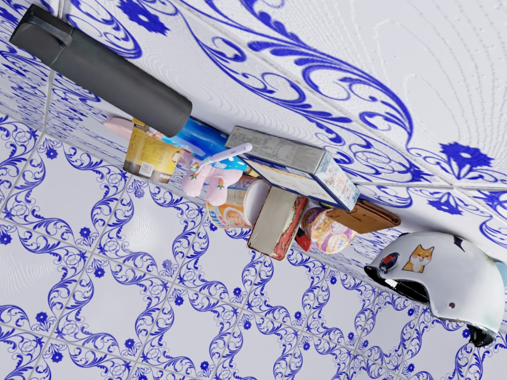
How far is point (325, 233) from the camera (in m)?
1.136
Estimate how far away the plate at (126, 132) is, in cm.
124.9
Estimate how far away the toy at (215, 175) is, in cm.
93.0
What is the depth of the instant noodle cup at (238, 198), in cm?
119.6
